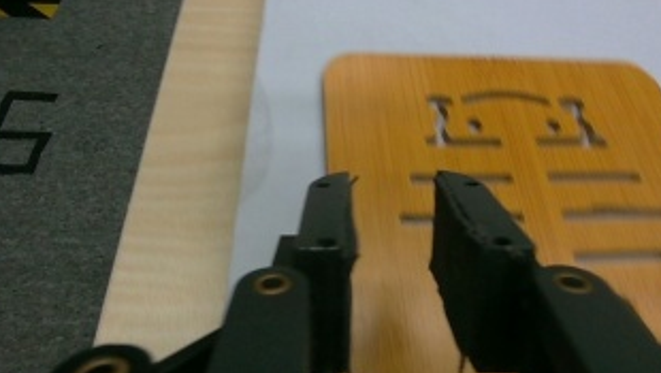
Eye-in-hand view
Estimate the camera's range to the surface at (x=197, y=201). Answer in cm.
About 17.1 centimeters

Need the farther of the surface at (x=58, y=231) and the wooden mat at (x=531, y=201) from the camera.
The surface at (x=58, y=231)

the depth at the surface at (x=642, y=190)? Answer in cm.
About 15.9 centimeters

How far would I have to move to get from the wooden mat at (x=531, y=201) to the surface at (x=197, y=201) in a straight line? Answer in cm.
About 11.8 centimeters

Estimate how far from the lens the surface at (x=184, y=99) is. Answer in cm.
About 19.5 centimeters

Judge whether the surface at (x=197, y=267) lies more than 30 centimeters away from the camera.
No

